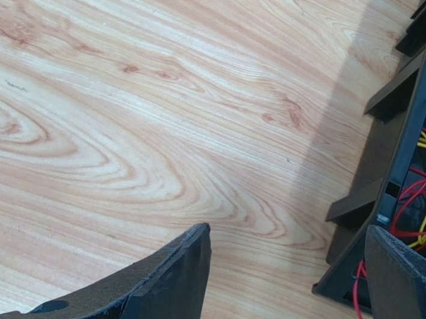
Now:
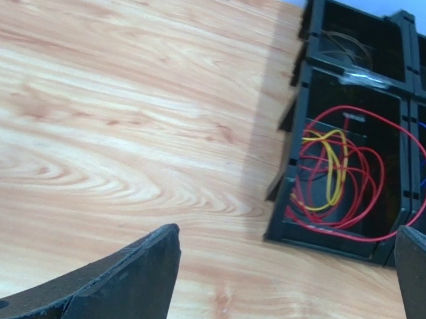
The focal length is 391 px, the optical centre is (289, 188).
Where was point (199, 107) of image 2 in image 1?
[260, 65]
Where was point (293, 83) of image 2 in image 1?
[406, 50]
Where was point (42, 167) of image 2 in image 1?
[11, 124]
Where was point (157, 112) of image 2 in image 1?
[198, 63]
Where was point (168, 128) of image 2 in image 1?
[210, 90]
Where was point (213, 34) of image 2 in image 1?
out of view
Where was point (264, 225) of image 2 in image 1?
[322, 265]
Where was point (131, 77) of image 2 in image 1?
[170, 3]
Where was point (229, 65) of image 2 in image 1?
[315, 8]
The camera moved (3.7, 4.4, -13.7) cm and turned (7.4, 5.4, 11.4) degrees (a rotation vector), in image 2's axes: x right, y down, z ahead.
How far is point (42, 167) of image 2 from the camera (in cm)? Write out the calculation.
Same point in image 1: (11, 124)
Lens distortion: small
Without the rotation = (11, 124) rotated by (-7.4, -5.4, -11.4) degrees = (-50, 236)
Parallax in x = -50 - 42 = -92 px
Pixels from centre = -50 - 289 = -339 px
Depth = (focal length * move right - pixels from centre * move ahead) / parallax = (391 * 3.7 - (-339) * (-13.7)) / (-92) = (1446.7 - 4644.3) / (-92) = -3197.6 / (-92) = 34.8 cm
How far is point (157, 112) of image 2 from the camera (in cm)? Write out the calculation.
Same point in image 1: (198, 63)
Lens distortion: small
Without the rotation = (198, 63) rotated by (-7.4, -5.4, -11.4) degrees = (143, 137)
Parallax in y = 137 - 112 = 25 px
Pixels from centre = 137 - 188 = -51 px
Depth = (focal length * move down - pixels from centre * move ahead) / parallax = (391 * 4.4 - (-51) * (-13.7)) / 25 = (1720.4 - 698.7) / 25 = 1021.7 / 25 = 40.9 cm
